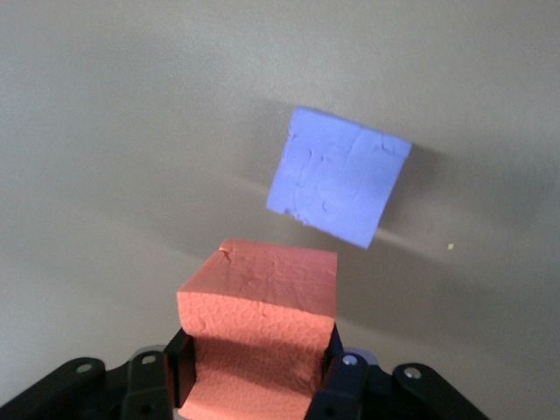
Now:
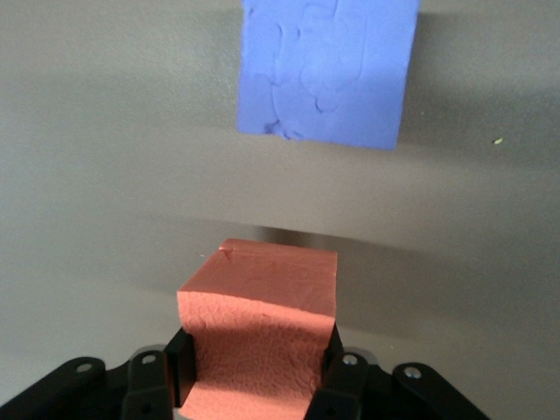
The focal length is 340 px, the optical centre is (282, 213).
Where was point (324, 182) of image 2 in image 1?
[320, 240]
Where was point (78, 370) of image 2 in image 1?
on the gripper
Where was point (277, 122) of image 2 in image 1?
[294, 209]
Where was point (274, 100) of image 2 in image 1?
[296, 194]
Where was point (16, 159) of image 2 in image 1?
[86, 158]
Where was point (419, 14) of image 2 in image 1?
[414, 144]
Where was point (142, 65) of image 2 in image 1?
[204, 119]
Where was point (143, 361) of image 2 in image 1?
on the gripper
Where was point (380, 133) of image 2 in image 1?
[360, 235]
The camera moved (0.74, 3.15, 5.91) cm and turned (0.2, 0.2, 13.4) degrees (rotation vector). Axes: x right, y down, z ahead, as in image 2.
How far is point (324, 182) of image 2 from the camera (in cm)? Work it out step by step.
Match in image 1: (320, 240)
Lens distortion: small
Without the rotation = (320, 240) rotated by (-0.2, -0.2, -13.4) degrees = (324, 232)
Parallax in y = 232 - 182 = 50 px
Pixels from centre = 232 - 213 = 19 px
Depth = (focal length × move down - pixels from centre × move ahead) / parallax = (340 × 3.15 - 19 × 5.91) / 50 = (1071 - 112.29) / 50 = 958.71 / 50 = 19.2 cm
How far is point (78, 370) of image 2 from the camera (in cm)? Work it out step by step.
Match in image 1: it moves with the camera, so can't triangulate
Depth by eye ≈ 10.5 cm
